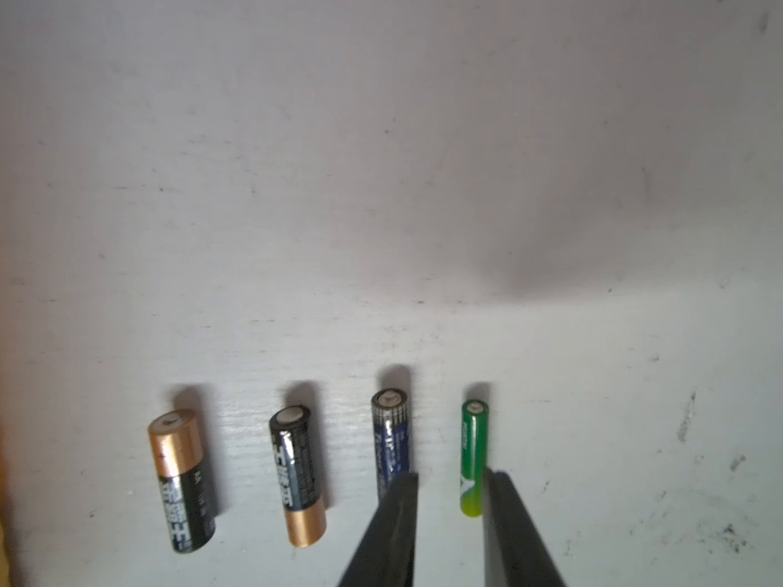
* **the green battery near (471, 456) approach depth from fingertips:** 3.5 cm
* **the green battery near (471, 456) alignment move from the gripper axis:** right by 0.9 cm / down by 3.0 cm
